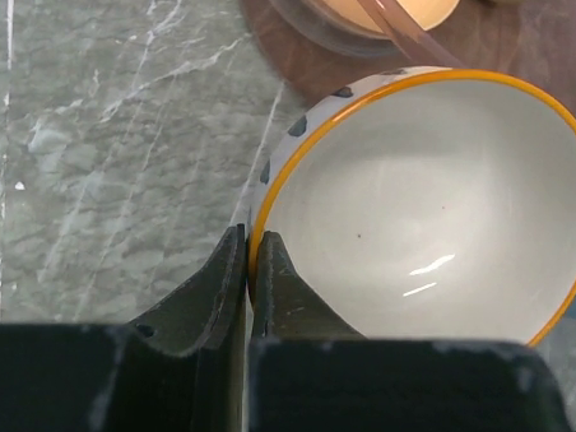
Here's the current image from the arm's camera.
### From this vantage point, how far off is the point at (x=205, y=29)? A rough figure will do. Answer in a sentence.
In camera coordinates, the point at (x=205, y=29) has a depth of 37 centimeters.

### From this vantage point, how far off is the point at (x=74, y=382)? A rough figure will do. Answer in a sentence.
In camera coordinates, the point at (x=74, y=382) has a depth of 3 centimeters.

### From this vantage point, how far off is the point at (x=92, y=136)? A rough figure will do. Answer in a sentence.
In camera coordinates, the point at (x=92, y=136) has a depth of 33 centimeters.

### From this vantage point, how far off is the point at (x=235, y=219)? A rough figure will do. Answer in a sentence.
In camera coordinates, the point at (x=235, y=219) has a depth of 37 centimeters.

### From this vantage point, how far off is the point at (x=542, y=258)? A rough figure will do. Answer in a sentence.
In camera coordinates, the point at (x=542, y=258) has a depth of 17 centimeters.

